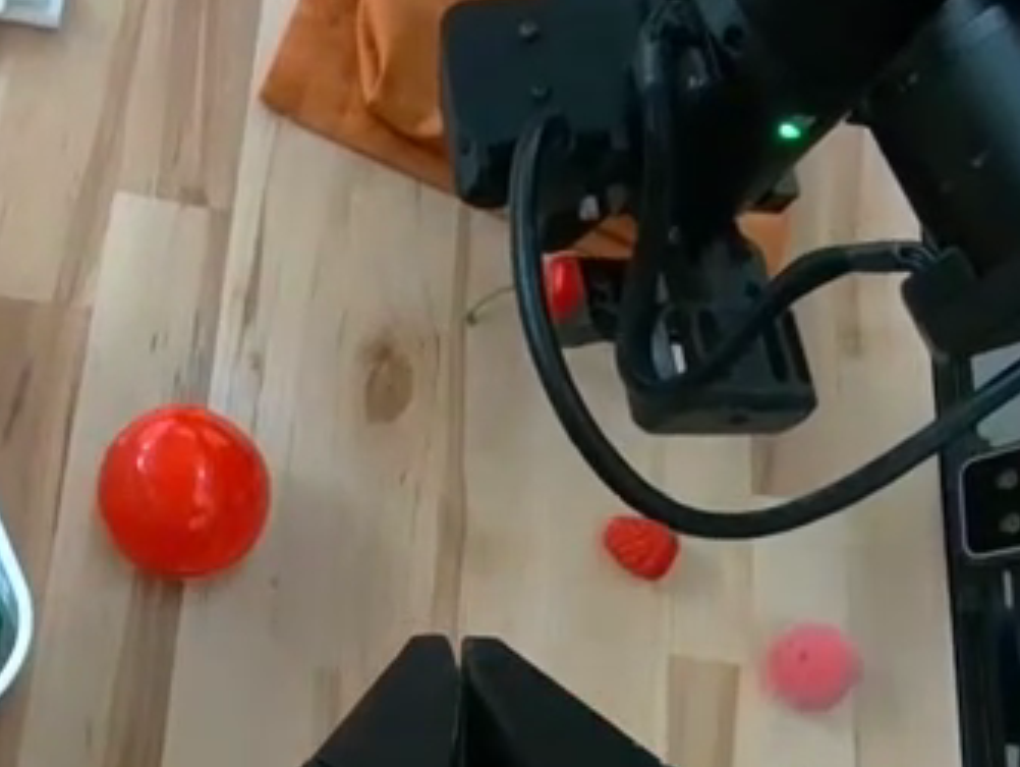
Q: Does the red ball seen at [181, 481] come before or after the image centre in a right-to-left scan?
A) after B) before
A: A
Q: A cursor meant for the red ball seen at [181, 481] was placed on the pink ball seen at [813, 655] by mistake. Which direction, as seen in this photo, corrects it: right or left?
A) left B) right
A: A
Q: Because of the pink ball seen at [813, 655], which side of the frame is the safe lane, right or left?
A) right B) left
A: B
